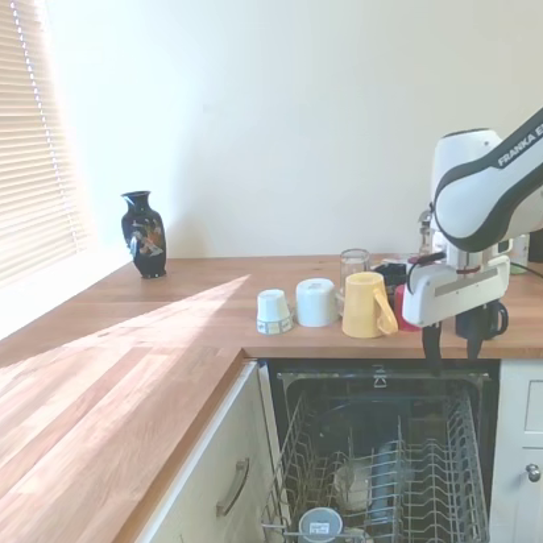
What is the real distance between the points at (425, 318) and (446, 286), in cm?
5.7
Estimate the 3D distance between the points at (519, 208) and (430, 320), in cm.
21.3
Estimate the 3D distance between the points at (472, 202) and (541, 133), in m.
0.096
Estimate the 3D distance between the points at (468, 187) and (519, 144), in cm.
6.9
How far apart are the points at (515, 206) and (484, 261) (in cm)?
17.7
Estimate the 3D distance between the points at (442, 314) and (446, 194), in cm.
20.7
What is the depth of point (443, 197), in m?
0.603
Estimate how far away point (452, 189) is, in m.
0.592
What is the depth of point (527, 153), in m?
0.530
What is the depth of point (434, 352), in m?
0.780
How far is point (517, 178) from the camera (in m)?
0.543
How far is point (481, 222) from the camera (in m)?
0.577
